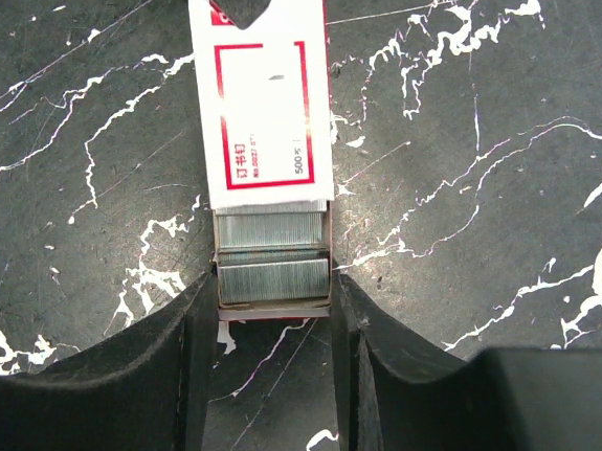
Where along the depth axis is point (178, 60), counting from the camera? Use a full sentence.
Point (178, 60) is at a depth of 0.143 m.

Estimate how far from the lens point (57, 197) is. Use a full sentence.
Point (57, 197) is at a depth of 0.146 m.

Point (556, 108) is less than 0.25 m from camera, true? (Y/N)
Y

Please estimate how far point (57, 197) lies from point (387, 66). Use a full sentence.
The distance of point (57, 197) from point (387, 66) is about 0.115 m.

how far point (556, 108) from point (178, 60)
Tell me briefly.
Straight-line distance, point (556, 108) to point (178, 60): 0.126 m.

